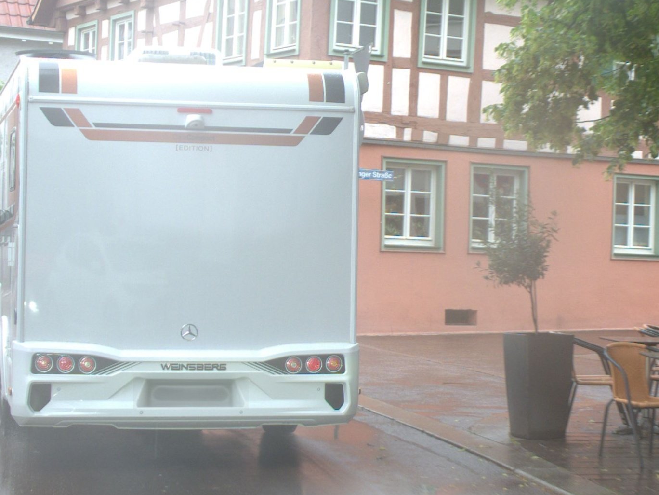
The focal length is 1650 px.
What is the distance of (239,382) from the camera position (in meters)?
10.3

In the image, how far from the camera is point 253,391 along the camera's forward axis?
10.3 metres

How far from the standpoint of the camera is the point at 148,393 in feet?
33.3

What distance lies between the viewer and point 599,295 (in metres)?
25.2

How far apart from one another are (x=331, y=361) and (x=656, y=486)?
2134 mm

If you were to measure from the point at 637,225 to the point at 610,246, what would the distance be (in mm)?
807

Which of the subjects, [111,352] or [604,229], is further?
[604,229]

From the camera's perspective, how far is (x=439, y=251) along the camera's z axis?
23.7 metres

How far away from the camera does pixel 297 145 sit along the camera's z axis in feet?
34.0

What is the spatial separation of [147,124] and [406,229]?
13759 mm

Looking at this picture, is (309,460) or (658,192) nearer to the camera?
(309,460)

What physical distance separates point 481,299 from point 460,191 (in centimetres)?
160

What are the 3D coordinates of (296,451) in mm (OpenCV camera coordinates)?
(-206, 1279, 10415)

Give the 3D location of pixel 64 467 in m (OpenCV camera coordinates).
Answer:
(-1.62, 1.34, 10.08)

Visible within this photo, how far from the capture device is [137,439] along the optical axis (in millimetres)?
10227

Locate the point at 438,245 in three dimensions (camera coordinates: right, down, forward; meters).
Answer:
(1.56, -0.03, 23.68)

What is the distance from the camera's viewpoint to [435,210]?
28009 millimetres

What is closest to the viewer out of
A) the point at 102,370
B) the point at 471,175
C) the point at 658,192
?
the point at 102,370

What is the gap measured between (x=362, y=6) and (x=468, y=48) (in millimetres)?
1885

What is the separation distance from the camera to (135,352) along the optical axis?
10188mm

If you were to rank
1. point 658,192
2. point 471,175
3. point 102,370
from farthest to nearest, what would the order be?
point 658,192 > point 471,175 > point 102,370

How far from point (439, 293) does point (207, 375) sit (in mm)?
13663
